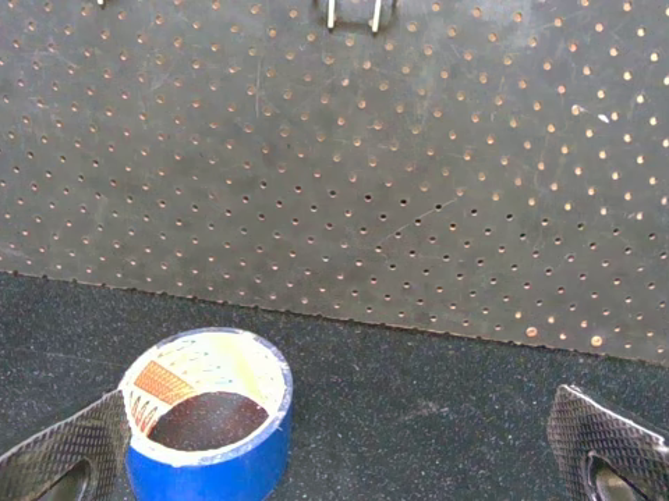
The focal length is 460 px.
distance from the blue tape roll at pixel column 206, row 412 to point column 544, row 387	10 inches
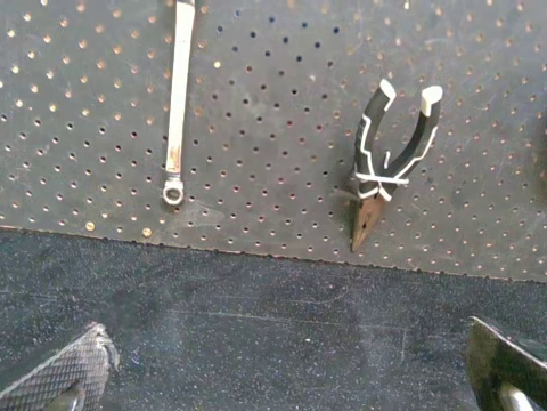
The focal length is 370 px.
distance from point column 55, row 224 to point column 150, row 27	8 inches
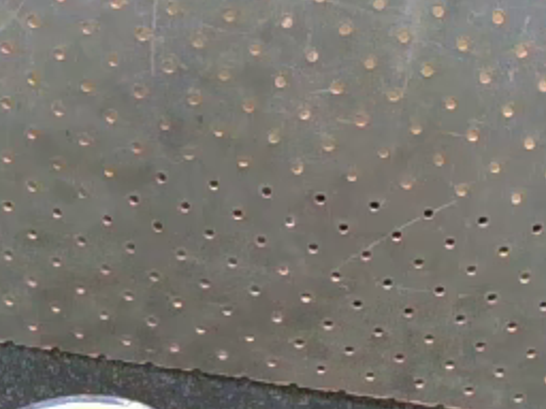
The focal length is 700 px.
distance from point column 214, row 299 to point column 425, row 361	5 inches
